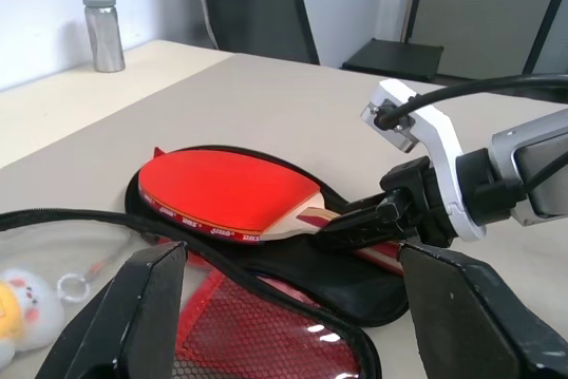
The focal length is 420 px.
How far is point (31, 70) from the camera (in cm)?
65.8
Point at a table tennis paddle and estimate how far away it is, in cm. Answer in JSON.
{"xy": [240, 213], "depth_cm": 32.6}
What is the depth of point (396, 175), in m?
0.28
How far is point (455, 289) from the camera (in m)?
0.08
